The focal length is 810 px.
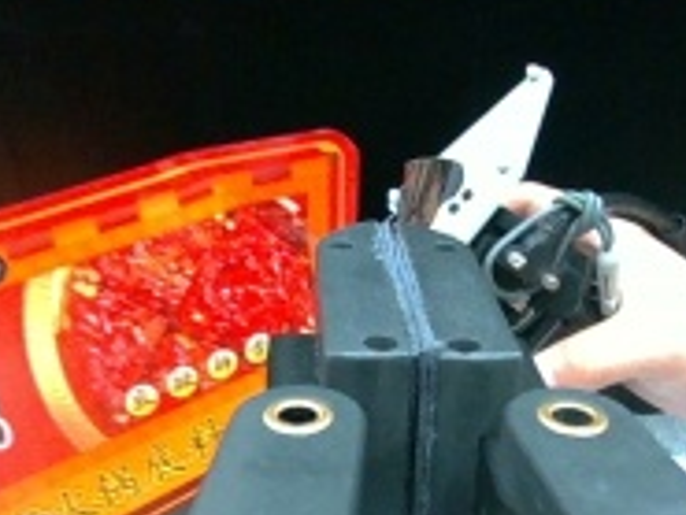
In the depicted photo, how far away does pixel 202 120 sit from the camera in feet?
3.750

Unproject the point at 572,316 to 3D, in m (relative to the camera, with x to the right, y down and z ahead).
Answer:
(0.092, 0.024, 0.323)

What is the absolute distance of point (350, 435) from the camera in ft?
0.245

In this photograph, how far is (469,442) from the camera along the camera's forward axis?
8.8cm

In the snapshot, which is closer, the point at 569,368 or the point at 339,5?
the point at 569,368

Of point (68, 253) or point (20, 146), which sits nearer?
point (68, 253)

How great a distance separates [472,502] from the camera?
0.090 m

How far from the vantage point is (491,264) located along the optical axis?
301 mm

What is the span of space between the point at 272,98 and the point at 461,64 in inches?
10.24

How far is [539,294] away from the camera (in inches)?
12.67

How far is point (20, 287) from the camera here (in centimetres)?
17.7

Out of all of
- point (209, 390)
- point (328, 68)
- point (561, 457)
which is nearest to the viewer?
point (561, 457)

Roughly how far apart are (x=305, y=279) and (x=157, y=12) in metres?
0.978

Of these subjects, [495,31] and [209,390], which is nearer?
[209,390]

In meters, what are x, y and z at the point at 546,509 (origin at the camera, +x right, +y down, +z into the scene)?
(0.017, 0.021, 0.067)

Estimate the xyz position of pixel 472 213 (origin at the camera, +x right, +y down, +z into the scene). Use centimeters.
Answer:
(4.9, -1.6, 30.8)

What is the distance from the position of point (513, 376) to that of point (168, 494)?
0.471ft

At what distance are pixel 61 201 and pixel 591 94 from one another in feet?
2.759

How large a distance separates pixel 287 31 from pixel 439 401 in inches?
39.76

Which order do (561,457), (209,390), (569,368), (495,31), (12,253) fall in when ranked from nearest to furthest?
(561,457) → (12,253) → (209,390) → (569,368) → (495,31)

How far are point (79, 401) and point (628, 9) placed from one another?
839 mm

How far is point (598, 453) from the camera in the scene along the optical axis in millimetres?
72

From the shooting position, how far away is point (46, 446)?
0.612ft
